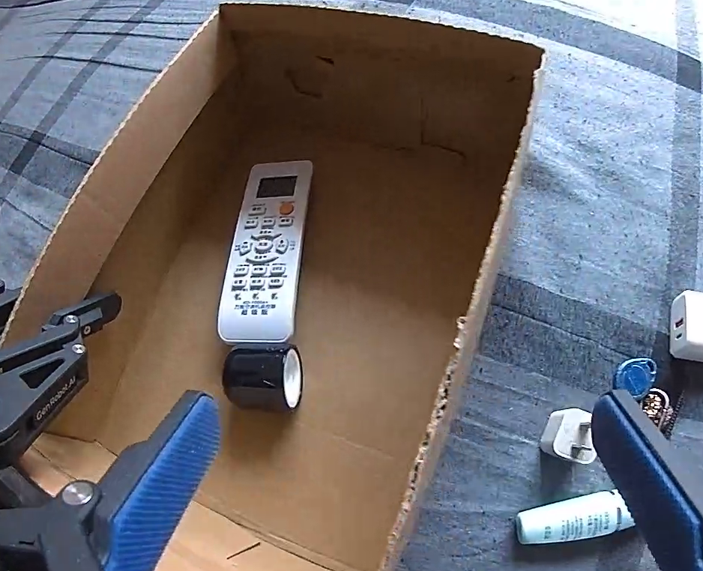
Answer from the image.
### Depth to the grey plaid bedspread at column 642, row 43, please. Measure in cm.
33.9

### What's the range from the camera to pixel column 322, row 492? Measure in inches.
9.8

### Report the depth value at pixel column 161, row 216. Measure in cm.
29.3

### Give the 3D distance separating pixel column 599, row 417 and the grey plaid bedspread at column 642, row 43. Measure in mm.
420

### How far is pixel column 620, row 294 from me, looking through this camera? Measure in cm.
26.4

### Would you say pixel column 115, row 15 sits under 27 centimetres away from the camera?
No

